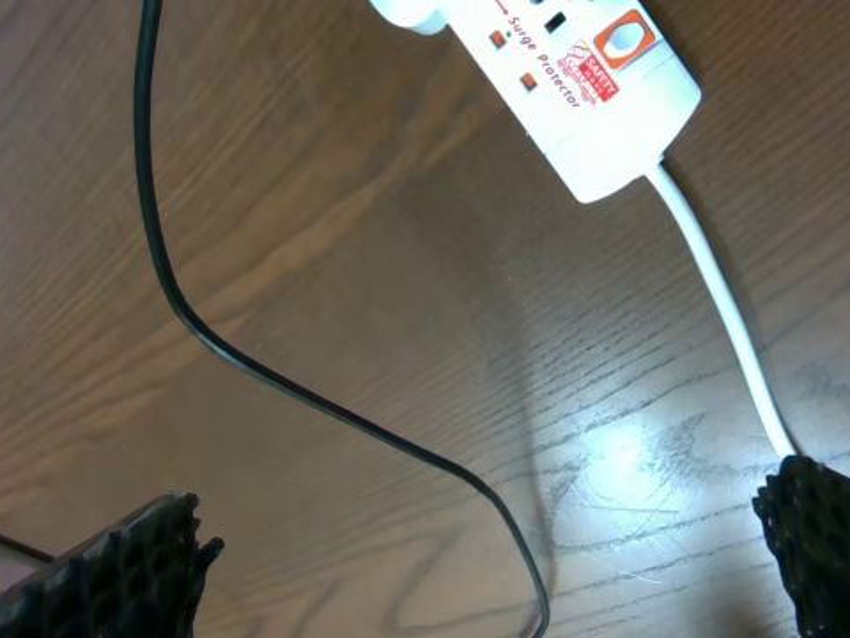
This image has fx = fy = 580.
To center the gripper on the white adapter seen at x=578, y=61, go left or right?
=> Right
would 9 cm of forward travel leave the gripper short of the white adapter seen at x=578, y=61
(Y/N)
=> Y
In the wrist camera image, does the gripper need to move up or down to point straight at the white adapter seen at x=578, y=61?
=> Up
